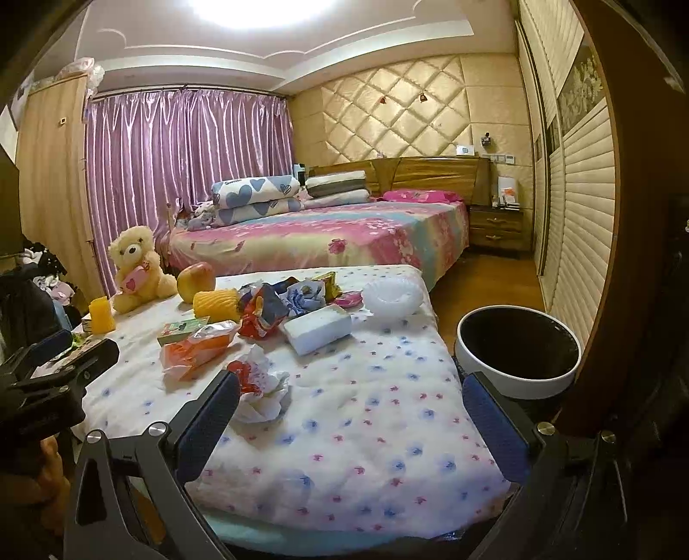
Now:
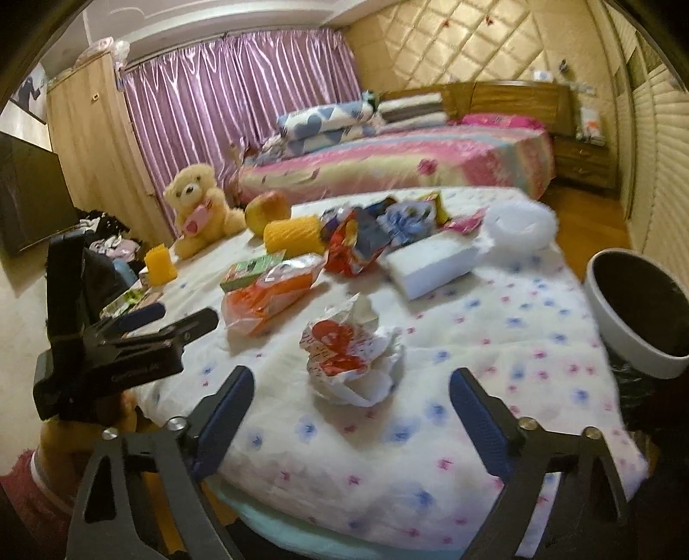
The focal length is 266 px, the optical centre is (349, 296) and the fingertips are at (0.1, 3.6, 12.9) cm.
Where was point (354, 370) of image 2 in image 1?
[251, 393]
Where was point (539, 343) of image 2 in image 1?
[395, 381]
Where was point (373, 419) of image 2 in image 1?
[268, 431]
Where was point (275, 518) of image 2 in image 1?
[205, 512]
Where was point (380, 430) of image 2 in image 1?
[273, 438]
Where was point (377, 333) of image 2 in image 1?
[270, 373]
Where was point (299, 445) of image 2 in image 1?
[218, 449]
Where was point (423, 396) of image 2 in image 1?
[302, 416]
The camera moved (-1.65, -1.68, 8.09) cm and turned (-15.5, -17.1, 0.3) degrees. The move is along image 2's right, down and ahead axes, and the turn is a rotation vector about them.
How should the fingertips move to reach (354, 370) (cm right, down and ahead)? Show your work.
Match in image 1: (251, 393)
Lens distortion: too large to triangulate
Depth ~ 12.9 cm
Right of the camera = (x - centre x) * depth / focal length = (354 - 349) * 12.9 / 266 = 0.2 cm
Down from the camera = (y - centre y) * depth / focal length = (370 - 296) * 12.9 / 266 = 3.6 cm
From the fingertips = (right, down, depth) - fingertips = (0.2, 3.6, 12.9) - (0.1, 3.6, 12.9) = (0.1, 0.0, 0.0) cm
Would closing now pinch that exact spot? yes
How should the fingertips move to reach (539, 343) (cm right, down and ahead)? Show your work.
Match in image 1: (395, 381)
Lens distortion: too large to triangulate
Depth ~ 14.5 cm
Right of the camera ~ 12.9 cm
Down from the camera ~ 3.2 cm
From the fingertips = (right, down, depth) - fingertips = (12.9, 3.2, 14.5) - (0.1, 3.6, 12.9) = (12.8, -0.4, 1.6) cm
Would closing now pinch that exact spot? no
